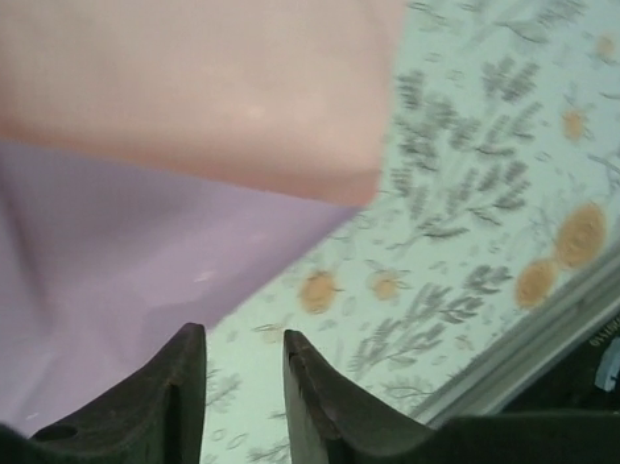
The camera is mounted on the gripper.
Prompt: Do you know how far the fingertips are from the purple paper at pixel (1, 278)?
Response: Around 0.081 m to the purple paper at pixel (1, 278).

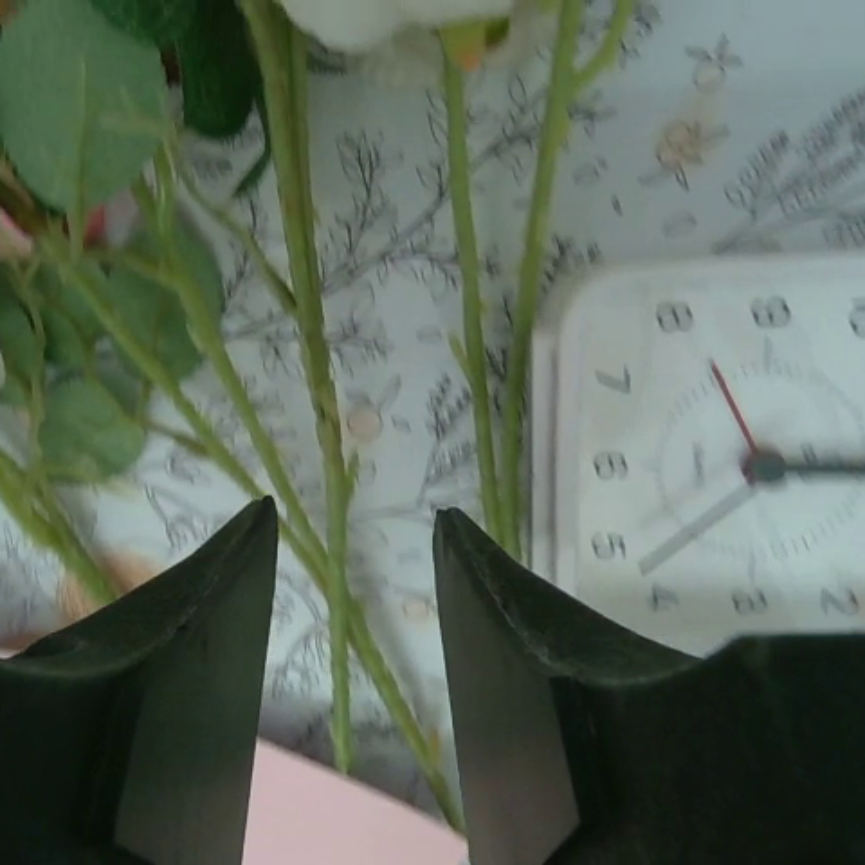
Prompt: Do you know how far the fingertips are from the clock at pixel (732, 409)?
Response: Around 0.080 m to the clock at pixel (732, 409).

